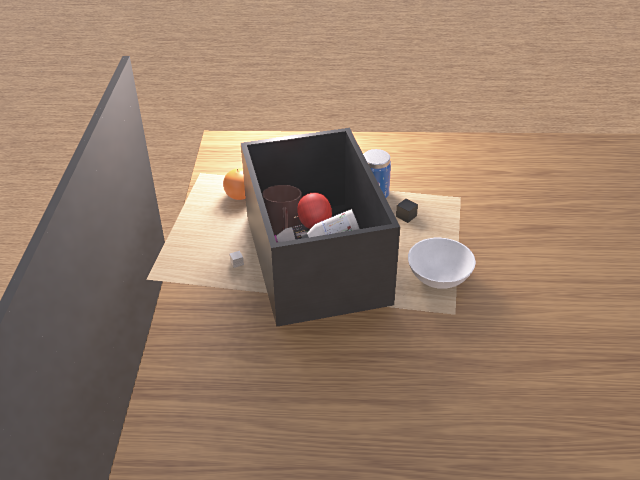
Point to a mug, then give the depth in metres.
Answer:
(282, 210), 1.722 metres

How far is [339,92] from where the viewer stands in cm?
395.4

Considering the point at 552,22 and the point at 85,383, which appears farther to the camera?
the point at 552,22

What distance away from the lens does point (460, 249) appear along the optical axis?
169.3 cm

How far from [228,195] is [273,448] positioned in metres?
0.74

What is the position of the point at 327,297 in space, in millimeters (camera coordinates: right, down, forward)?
(16, 120, 1554)

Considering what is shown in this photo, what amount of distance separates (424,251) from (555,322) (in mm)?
325

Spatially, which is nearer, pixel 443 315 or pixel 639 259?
pixel 443 315

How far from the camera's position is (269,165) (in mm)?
1757

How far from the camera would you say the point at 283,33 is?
14.781ft

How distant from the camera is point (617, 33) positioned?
446.1 cm

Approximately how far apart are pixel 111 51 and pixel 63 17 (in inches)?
24.71

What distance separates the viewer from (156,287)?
7.729 feet

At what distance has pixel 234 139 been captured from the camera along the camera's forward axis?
212.8 centimetres

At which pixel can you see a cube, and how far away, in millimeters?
(406, 210), 1813 millimeters

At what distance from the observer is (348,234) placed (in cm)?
145.9

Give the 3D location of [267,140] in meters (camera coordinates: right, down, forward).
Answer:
(-0.121, -0.229, 1.719)

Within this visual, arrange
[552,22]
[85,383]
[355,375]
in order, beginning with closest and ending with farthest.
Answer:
[355,375], [85,383], [552,22]

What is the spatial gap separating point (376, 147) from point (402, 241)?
40.8 cm
